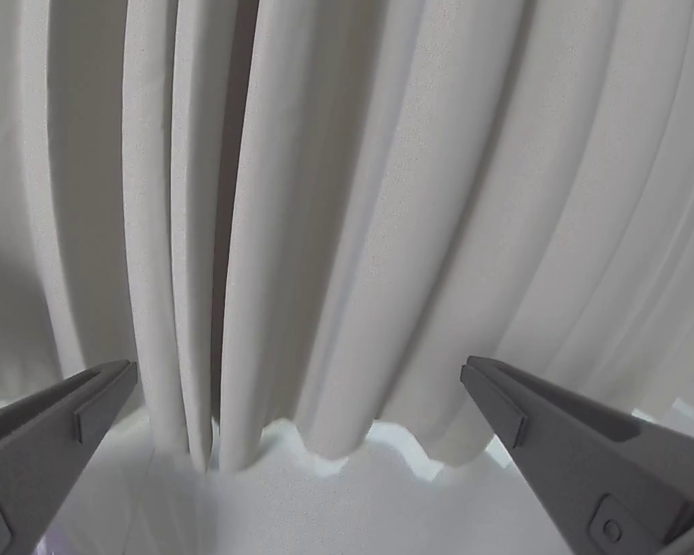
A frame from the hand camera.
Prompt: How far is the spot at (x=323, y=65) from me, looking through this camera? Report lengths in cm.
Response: 25.2 centimetres or so.

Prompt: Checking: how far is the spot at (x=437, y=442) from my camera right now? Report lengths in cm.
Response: Maybe 62.5 centimetres.

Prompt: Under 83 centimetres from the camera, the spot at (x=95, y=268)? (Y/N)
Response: Y

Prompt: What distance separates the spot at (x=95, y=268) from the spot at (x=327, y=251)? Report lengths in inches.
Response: ~11.5 inches

